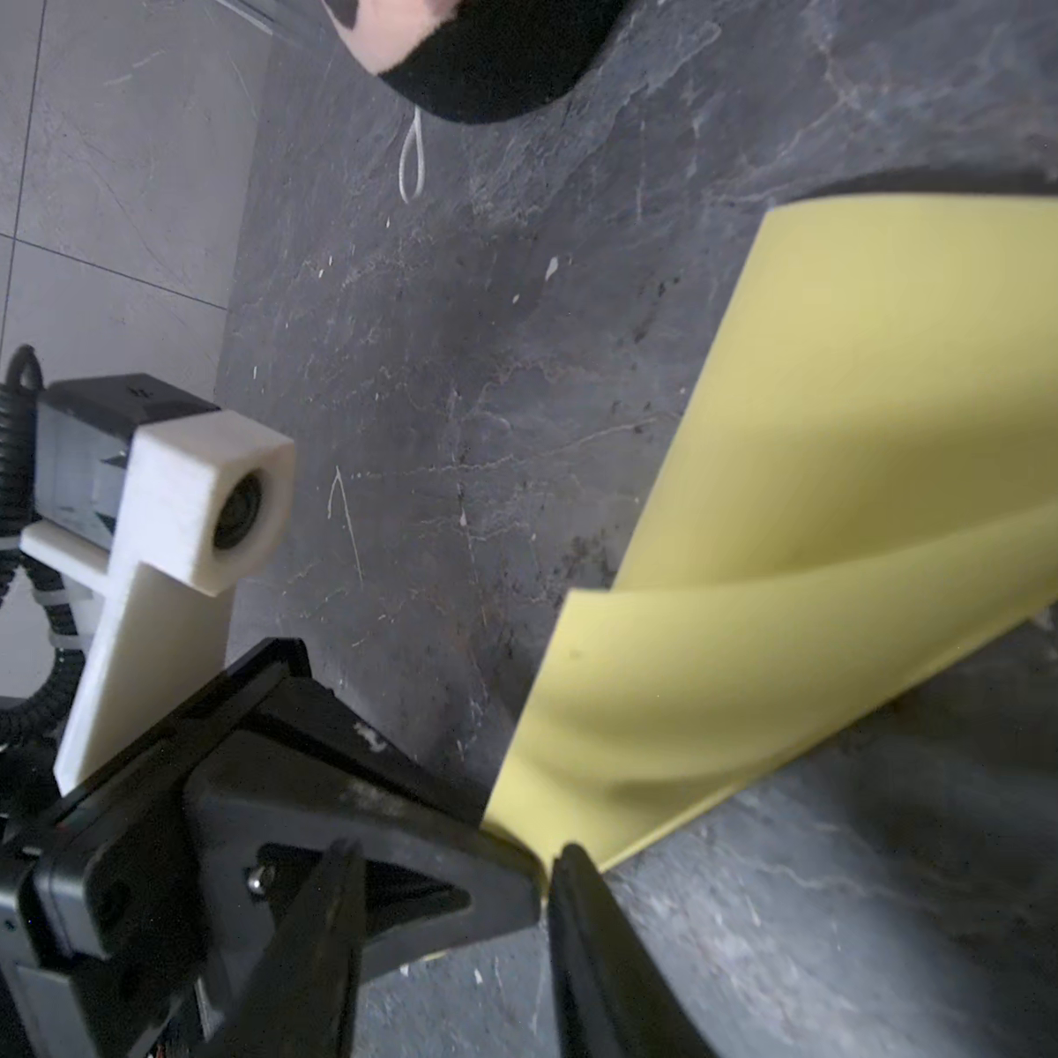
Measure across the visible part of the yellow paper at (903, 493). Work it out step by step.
Physical span ≈ 7.8 cm
Opposite edges: (753, 245), (990, 638)
Apparent span = √((990 − 753)² + (638 − 245)²) = 459 px
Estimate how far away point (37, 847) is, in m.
0.118
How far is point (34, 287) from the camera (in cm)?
55.6
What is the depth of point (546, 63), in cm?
16.0
